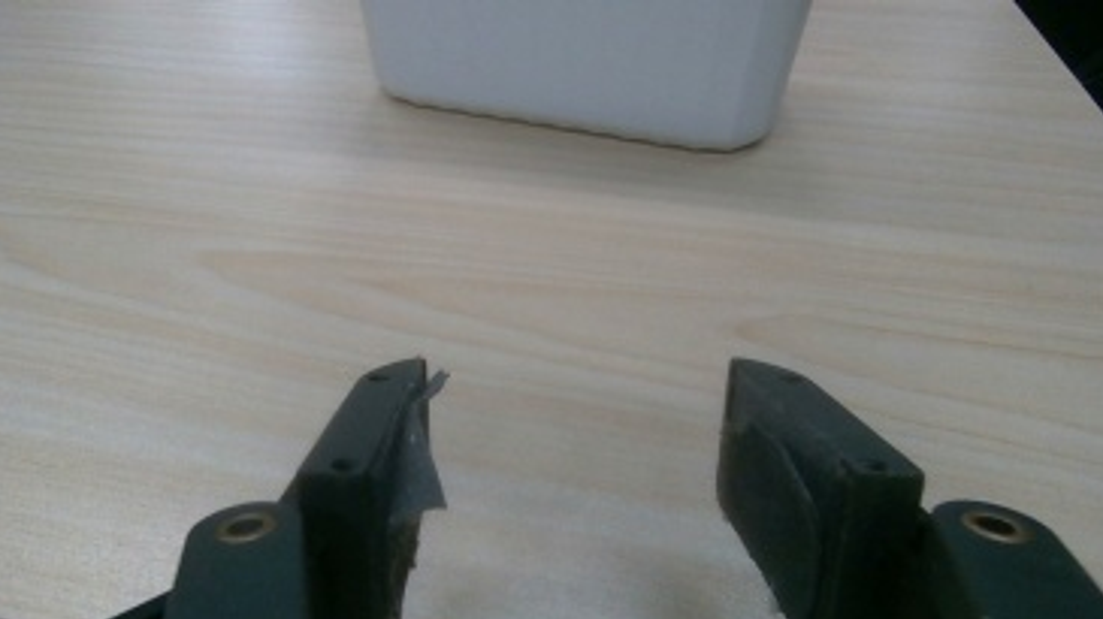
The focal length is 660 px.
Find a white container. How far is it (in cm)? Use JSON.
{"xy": [660, 70], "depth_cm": 20.1}
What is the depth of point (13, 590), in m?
0.12
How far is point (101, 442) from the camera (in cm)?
14.7
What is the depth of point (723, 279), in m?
0.18
